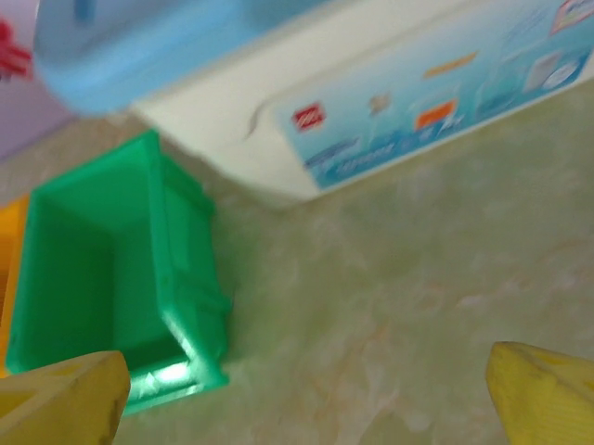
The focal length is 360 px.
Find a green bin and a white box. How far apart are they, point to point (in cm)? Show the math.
Green bin: pixel (102, 269), depth ≈ 31.1 cm
White box: pixel (371, 111), depth ≈ 20.2 cm
Offset in the image plane ≈ 23.4 cm
Depth offset = 31.1 − 20.2 = 10.9 cm
Distance = √(offset in the image plane² + depth offset²) = √(23.4² + 10.9²) = 25.8 cm
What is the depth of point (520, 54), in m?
0.194
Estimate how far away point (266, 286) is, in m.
0.270
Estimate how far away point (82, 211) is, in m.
0.307
